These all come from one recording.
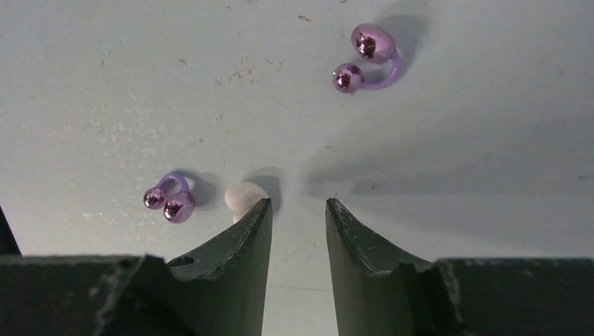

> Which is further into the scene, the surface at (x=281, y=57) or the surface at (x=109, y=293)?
the surface at (x=281, y=57)
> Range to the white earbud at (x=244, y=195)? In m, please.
0.168 m
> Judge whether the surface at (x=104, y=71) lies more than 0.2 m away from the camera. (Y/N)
N
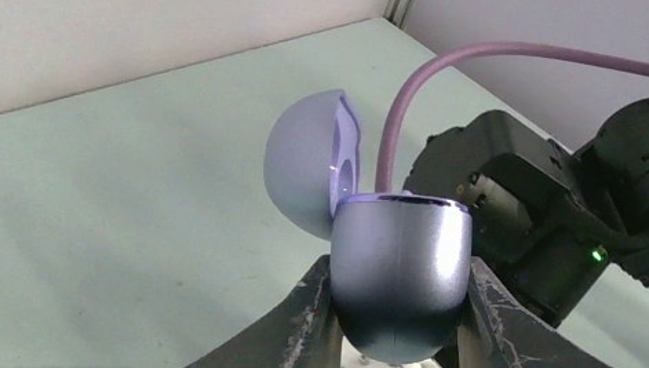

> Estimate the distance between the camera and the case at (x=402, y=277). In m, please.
0.108 m
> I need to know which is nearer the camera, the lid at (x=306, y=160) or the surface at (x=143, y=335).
the lid at (x=306, y=160)
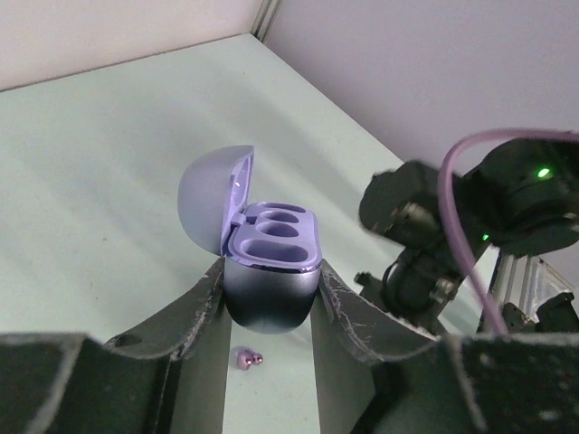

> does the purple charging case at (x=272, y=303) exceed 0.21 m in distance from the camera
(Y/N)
N
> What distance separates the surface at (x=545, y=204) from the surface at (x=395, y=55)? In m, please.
0.594 m
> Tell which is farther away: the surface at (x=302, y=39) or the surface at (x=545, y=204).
the surface at (x=302, y=39)
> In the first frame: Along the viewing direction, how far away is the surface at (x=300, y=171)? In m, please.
0.157 m
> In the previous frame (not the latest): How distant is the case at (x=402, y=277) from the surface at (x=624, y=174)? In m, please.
0.215 m
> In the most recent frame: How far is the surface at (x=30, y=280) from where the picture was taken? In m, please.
0.372 m
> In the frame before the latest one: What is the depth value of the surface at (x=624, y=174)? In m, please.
0.275 m
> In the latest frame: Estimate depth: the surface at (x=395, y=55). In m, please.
0.790 m
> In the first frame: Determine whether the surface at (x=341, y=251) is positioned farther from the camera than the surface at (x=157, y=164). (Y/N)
N
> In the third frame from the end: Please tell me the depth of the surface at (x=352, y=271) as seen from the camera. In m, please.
0.071 m
